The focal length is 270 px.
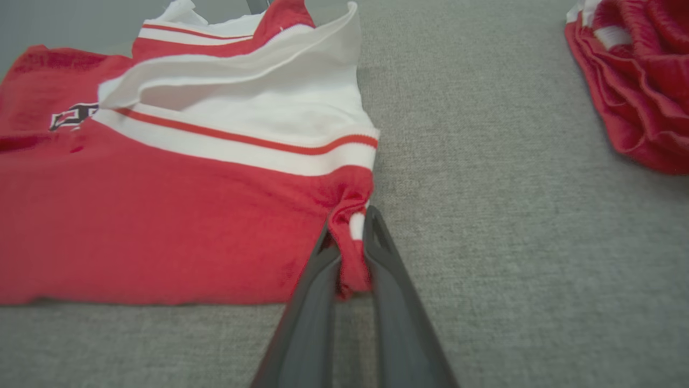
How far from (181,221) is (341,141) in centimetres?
7.2

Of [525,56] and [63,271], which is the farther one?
[525,56]

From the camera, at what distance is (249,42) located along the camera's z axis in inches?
7.66

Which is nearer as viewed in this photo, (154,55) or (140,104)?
(140,104)

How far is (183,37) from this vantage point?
20.5 cm

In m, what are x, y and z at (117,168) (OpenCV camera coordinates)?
(-0.106, -0.011, 0.122)

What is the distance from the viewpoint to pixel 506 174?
0.110m

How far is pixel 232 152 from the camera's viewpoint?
0.118 meters

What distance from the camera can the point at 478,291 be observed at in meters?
0.086

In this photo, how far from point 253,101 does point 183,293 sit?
9.2cm

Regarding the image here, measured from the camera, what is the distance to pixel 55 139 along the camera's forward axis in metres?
0.147

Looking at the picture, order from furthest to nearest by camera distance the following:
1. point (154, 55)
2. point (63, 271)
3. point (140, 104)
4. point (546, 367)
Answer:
point (154, 55) → point (140, 104) → point (63, 271) → point (546, 367)

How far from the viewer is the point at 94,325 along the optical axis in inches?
3.68

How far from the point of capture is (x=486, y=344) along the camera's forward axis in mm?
78

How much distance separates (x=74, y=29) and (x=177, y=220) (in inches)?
31.83

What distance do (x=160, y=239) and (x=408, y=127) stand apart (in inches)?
4.70

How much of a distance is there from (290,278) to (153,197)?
0.073 meters

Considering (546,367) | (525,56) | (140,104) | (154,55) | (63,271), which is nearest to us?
(546,367)

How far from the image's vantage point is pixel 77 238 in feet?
0.354

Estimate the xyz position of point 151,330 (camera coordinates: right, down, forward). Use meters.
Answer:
(-0.067, 0.048, 0.090)

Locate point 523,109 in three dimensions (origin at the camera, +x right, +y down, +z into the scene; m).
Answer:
(0.090, -0.041, 0.131)

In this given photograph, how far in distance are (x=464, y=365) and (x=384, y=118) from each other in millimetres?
108
